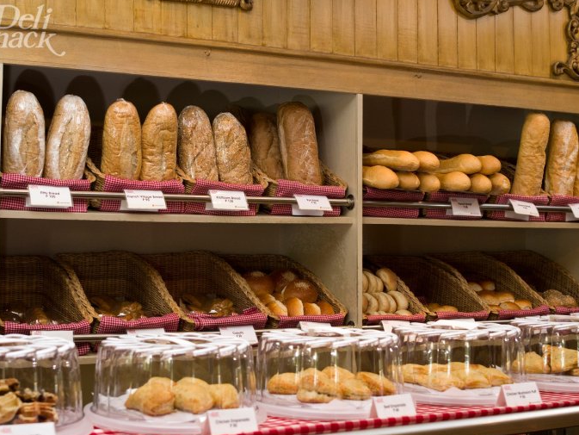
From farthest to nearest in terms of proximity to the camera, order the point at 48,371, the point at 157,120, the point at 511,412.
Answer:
the point at 157,120 > the point at 511,412 > the point at 48,371

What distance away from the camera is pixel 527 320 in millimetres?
2145

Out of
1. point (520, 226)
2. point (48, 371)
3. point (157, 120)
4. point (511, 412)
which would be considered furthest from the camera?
point (520, 226)

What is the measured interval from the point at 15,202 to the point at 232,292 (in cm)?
88

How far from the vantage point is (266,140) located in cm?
312

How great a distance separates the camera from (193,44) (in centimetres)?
273

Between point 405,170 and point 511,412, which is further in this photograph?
point 405,170

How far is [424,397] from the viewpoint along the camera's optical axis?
69.6 inches

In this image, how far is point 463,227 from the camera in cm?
388

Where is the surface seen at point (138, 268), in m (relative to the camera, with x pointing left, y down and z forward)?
(0.55, 0.18, 3.02)

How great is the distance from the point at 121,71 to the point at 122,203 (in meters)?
0.42

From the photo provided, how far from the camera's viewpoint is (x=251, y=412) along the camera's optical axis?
4.91 ft

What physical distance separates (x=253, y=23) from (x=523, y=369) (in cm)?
152

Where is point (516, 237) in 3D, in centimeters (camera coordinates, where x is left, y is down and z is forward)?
(-109, 9, 399)

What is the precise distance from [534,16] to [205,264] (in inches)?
66.2

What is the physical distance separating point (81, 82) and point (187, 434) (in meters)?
1.86

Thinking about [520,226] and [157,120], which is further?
[520,226]

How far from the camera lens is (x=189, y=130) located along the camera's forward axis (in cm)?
285

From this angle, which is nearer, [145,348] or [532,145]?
[145,348]

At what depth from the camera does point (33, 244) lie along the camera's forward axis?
9.88 feet

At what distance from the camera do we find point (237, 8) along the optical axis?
111 inches

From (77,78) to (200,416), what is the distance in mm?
1831

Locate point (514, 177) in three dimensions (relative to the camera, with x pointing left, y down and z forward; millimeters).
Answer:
(-948, -166, 3507)
